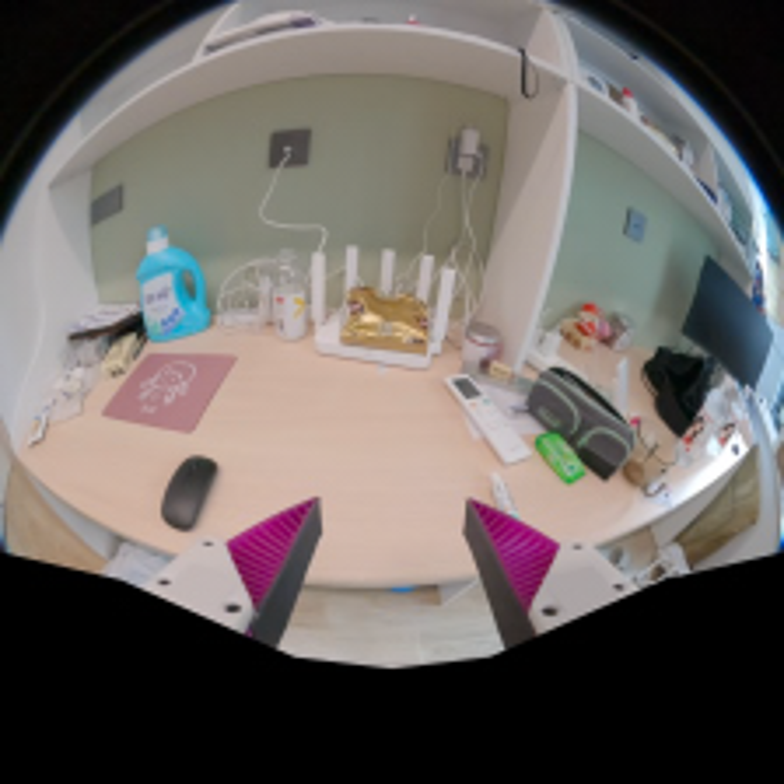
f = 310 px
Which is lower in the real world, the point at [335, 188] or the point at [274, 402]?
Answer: The point at [274, 402].
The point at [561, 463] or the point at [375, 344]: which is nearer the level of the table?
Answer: The point at [561, 463].
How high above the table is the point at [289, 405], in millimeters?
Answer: About 0 mm.
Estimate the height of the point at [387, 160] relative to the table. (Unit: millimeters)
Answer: About 373 mm.
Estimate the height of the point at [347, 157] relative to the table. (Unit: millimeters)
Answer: About 377 mm.
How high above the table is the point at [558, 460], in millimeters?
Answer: About 19 mm.
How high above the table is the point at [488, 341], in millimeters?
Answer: About 62 mm.
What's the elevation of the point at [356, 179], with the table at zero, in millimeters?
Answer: About 326 mm.
